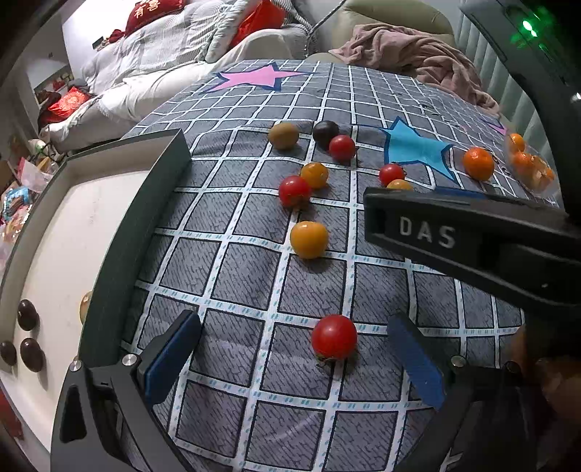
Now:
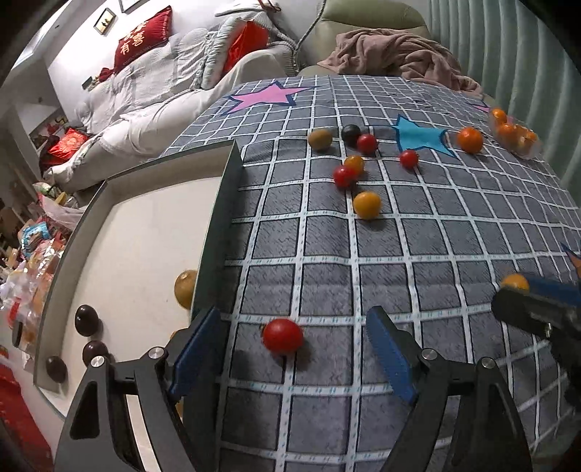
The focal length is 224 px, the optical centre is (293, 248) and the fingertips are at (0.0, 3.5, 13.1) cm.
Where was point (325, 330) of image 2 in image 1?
[214, 394]
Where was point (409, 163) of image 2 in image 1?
[390, 182]
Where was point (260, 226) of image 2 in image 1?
[178, 243]
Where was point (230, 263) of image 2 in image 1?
[140, 285]
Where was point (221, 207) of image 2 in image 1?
[138, 215]
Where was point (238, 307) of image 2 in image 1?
[137, 339]
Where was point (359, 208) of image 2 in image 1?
[295, 243]
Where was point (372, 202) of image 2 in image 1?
[314, 236]
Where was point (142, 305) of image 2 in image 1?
[64, 313]
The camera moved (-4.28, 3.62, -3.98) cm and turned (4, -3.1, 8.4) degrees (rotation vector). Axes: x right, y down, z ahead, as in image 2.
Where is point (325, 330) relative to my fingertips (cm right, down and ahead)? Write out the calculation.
Match in image 1: (214, 394)
Lens distortion: too large to triangulate
Estimated depth ≈ 12.7 cm
Right of the camera ≈ 1.9 cm
Down from the camera ≈ 4.9 cm
From the fingertips = (right, down, depth) - fingertips = (1.9, 4.9, 12.7) - (0.0, 3.5, 13.1) = (1.9, 1.4, -0.4) cm
Between the fingers? maybe
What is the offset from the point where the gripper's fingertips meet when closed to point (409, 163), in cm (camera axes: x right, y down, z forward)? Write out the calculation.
Match in image 1: (390, 182)
Lens distortion: too large to triangulate
Estimated depth ≈ 19.7 cm
Right of the camera ≈ 12.0 cm
Down from the camera ≈ -8.8 cm
From the fingertips = (right, down, depth) - fingertips = (12.0, -8.8, 19.7) - (0.0, 3.5, 13.1) = (12.0, -12.3, 6.6) cm
Between the fingers? no
